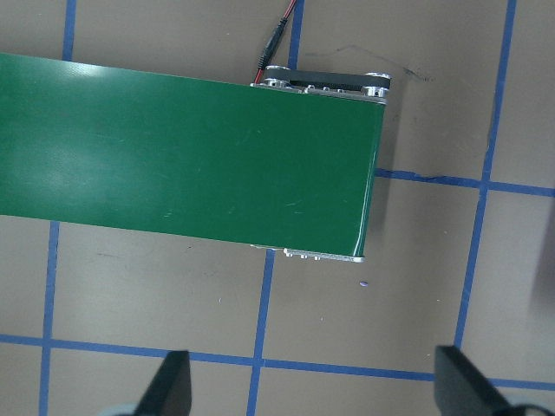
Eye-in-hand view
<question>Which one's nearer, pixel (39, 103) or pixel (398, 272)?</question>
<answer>pixel (39, 103)</answer>
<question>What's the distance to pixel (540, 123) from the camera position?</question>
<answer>18in</answer>
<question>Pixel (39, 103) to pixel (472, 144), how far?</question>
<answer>18in</answer>
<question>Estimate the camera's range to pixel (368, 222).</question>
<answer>18in</answer>
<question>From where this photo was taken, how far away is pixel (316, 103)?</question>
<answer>15in</answer>
